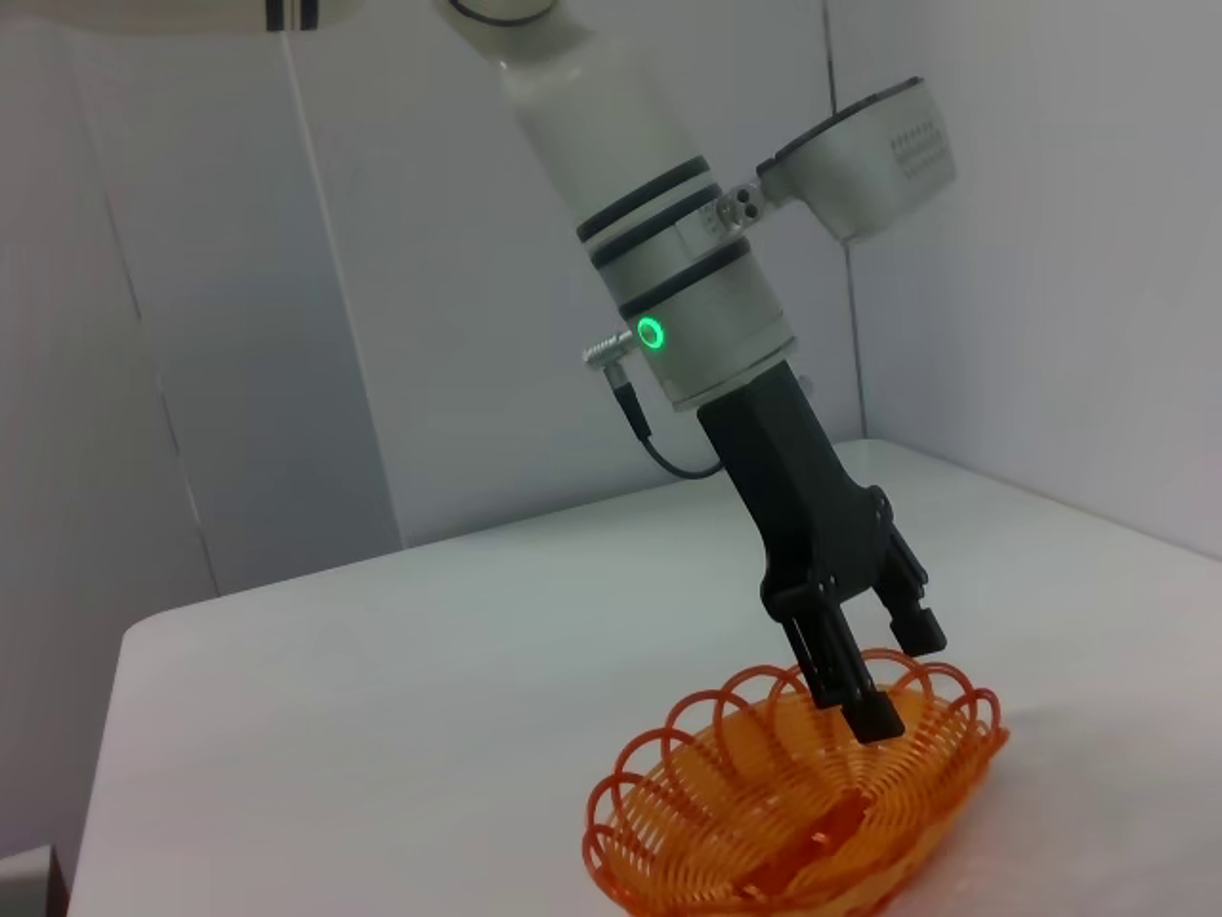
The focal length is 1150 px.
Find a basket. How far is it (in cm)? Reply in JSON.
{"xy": [760, 812], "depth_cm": 45.8}
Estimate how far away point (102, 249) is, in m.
0.975
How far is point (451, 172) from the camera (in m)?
0.852
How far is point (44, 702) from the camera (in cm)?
105.1
